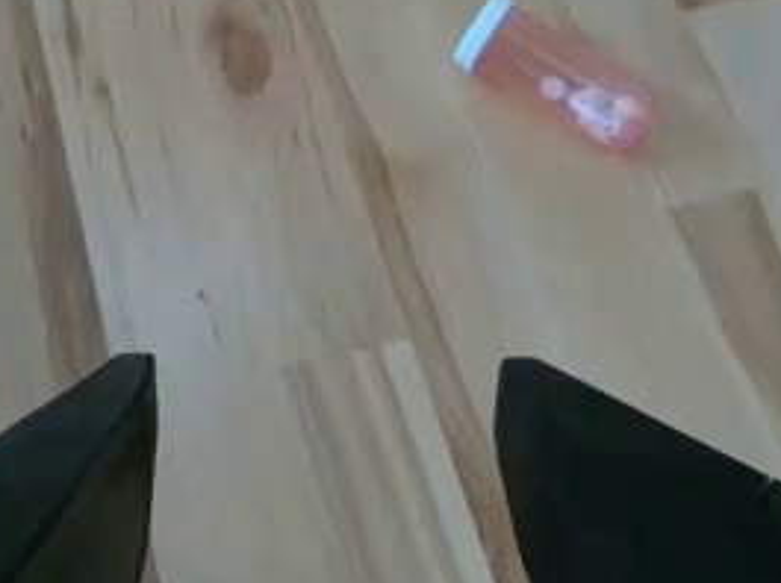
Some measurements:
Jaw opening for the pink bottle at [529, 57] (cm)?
2.7 cm.
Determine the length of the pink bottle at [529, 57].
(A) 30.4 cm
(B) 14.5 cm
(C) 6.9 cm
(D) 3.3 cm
(C)
